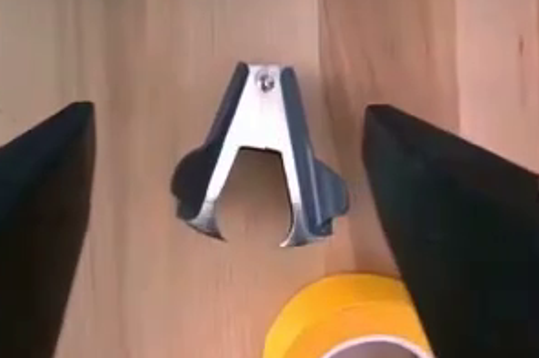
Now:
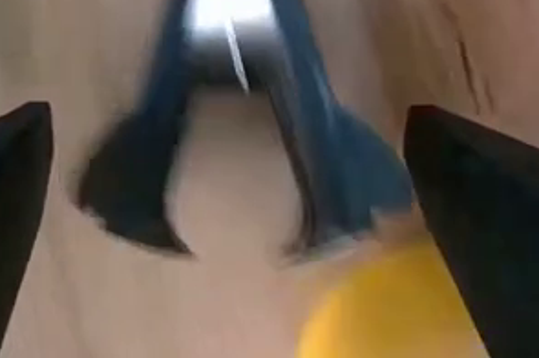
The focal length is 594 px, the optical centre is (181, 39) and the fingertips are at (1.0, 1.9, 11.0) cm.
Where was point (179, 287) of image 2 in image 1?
[214, 256]
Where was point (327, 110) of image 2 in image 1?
[309, 161]
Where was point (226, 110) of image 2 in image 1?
[248, 156]
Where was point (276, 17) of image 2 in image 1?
[282, 104]
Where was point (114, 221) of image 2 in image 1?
[181, 211]
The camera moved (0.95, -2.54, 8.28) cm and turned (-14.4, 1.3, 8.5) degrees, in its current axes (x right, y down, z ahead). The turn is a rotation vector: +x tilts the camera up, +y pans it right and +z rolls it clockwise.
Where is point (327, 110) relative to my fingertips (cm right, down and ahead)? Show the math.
Same point in image 1: (309, 161)
Lens distortion: small
Corrected for the turn = (309, 161) rotated by (14.4, -1.3, -8.5) degrees = (298, -8)
Shift in y = -8 - 110 = -118 px
Pixels from centre = -8 - 39 = -47 px
Depth = (focal length × move down - pixels from centre × move ahead) / shift = (594 × (-2.54) - (-47) × 8.28) / (-118) = (-1508.76 - (-389.16)) / (-118) = -1119.6 / (-118) = 9.5 cm
Right of the camera = (x - centre x) × depth / focal length = (327 - 181) × 9.5 / 594 = 2.3 cm
Down from the camera = (y - centre y) × depth / focal length = (110 - 39) × 9.5 / 594 = 1.1 cm
From the fingertips = (right, down, depth) - fingertips = (2.3, 1.1, 9.5) - (1.0, 1.9, 11.0) = (1.3, -0.8, -1.5) cm
Would the fingertips close on that exact spot? maybe
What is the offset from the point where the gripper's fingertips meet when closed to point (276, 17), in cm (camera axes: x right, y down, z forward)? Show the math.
Same point in image 1: (282, 104)
Lens distortion: small
Corrected for the turn = (282, 104) rotated by (14.4, -1.3, -8.5) degrees = (266, -60)
Shift in y = -60 - 17 = -77 px
Pixels from centre = -60 - 39 = -99 px
Depth = (focal length × move down - pixels from centre × move ahead) / shift = (594 × (-2.54) - (-99) × 8.28) / (-77) = (-1508.76 - (-819.72)) / (-77) = -689.04 / (-77) = 8.9 cm
Right of the camera = (x - centre x) × depth / focal length = (276 - 181) × 8.9 / 594 = 1.4 cm
Down from the camera = (y - centre y) × depth / focal length = (17 - 39) × 8.9 / 594 = -0.3 cm
From the fingertips = (right, down, depth) - fingertips = (1.4, -0.3, 8.9) - (1.0, 1.9, 11.0) = (0.4, -2.2, -2.1) cm
Would the fingertips close on that exact spot? no
